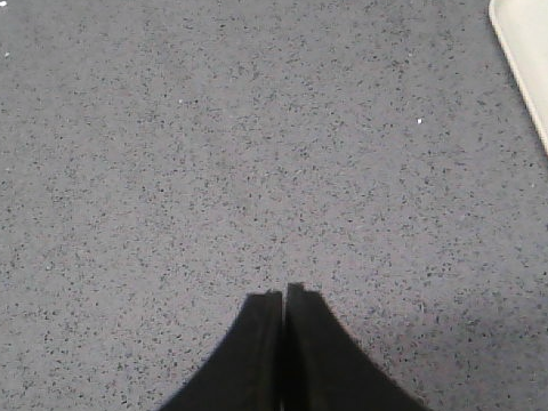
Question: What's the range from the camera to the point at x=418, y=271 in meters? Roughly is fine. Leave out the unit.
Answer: 0.33

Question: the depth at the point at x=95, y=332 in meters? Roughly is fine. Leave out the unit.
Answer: 0.38

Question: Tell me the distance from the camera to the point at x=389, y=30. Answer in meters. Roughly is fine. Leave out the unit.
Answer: 0.43

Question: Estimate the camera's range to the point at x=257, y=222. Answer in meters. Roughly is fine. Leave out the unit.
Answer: 0.38

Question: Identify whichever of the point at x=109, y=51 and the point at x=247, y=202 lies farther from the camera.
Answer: point at x=109, y=51

